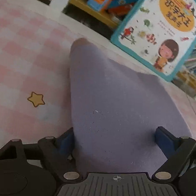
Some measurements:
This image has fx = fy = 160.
Prompt: How far off is the pink checked bedsheet near (x=2, y=48) from whoever took this picture? Reply in plain English.
Response: I'd estimate 18 centimetres.

Prompt: Tell me how far into the scene the surface at (x=155, y=4) sits, measured from the camera. Reply in plain English.
Response: Looks like 36 centimetres.

Prompt: Could you tell me how far apart the surface at (x=135, y=24) and the pink checked bedsheet near (x=2, y=48) really are? Reply in plain English.
Response: I'd say 34 centimetres.

Prompt: If I'm looking through this camera, how far away is the surface at (x=135, y=24)? Reply in plain English.
Response: I'd estimate 39 centimetres.

Prompt: How far does the surface at (x=57, y=3) sit from the surface at (x=24, y=162)? Reply in plain English.
Response: I'd say 40 centimetres.

Prompt: i need the depth for the surface at (x=28, y=126)
Reply in plain English.
Response: Estimated at 15 centimetres.

Prompt: depth from camera for the surface at (x=24, y=162)
Reply in plain English.
Response: 7 centimetres from the camera.

